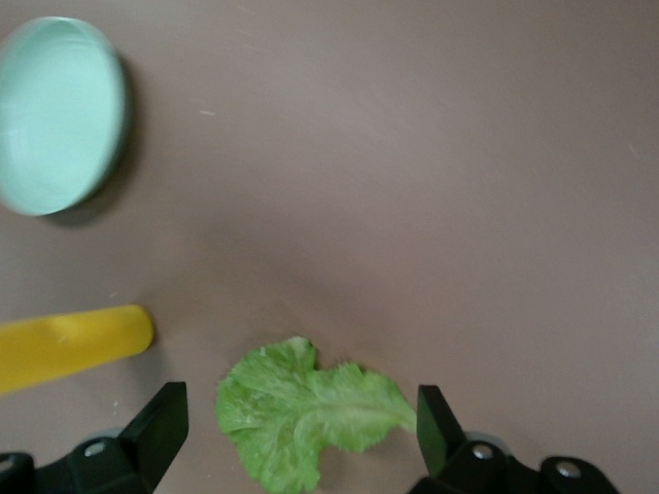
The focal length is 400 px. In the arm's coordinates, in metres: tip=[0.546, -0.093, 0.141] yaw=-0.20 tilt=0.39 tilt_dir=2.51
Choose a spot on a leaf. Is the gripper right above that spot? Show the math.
Leaf: at (310, 413)
Where the gripper would land: (384, 335)
Gap right in the picture ≈ -0.055 m
Gap up in the picture ≈ -0.059 m
Picture right, in the arm's axes = (cos(yaw), sin(yaw)) = (cos(-0.20), sin(-0.20)) = (0.980, -0.199)
Picture up, in the arm's axes = (-sin(yaw), cos(yaw)) = (0.199, 0.980)
Move = gap right × picture right + gap up × picture up = -0.055 × (0.980, -0.199) + (-0.059) × (0.199, 0.980) = (-0.066, -0.047) m
Target = tip + move = (0.546, -0.093) + (-0.066, -0.047) = (0.480, -0.140) m
Length of the move = √((-0.066)² + (-0.047)²) = 0.081 m
Lined up (within 0.02 m)? 0.081 ≥ 0.02, so no
